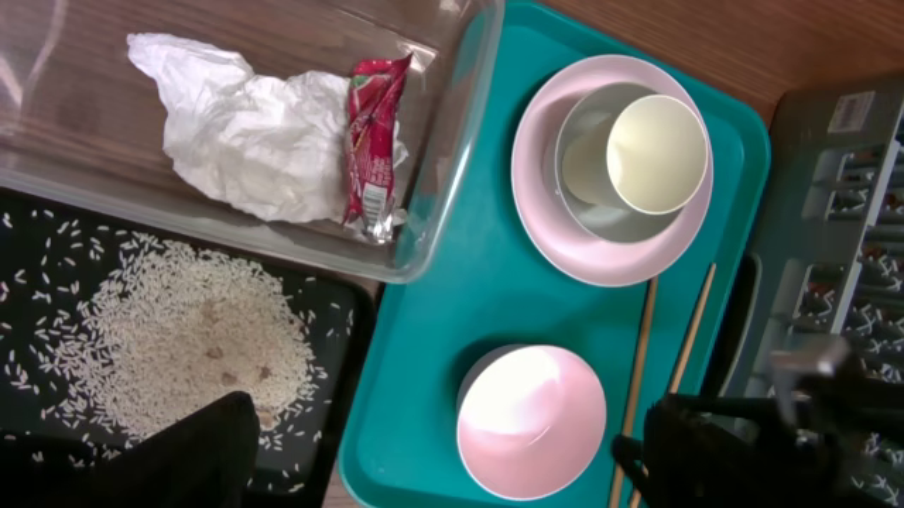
What lateral offset do the fingertips have to make up to be aligned with the black tray located at x=45, y=436 (centimetres)?
Answer: 27.5 to the left
What's the approach-axis offset to the black tray located at x=45, y=436 from the fingertips (centimetres)? Just the number.
Answer: 15.0
Estimate the left/right move needed to align the gripper with the red wrapper located at x=377, y=76. Use centimetres.
Answer: 5.4 to the left
Euclidean distance, fingertips → the pink plate located at x=608, y=263 (centimetres)? Just the number.
Answer: 32.7
Self-check: in my camera frame, up or down to aim at the red wrapper located at x=377, y=76?
Answer: up
How far is the black tray located at x=45, y=436 displaced vertically from the end effector's aim, in the end effector frame (centimetres)?
Answer: 17.4 down
Could you estimate how far the red wrapper located at x=377, y=76 is from the camera (centimetres)? Just the number.
Answer: 32.3
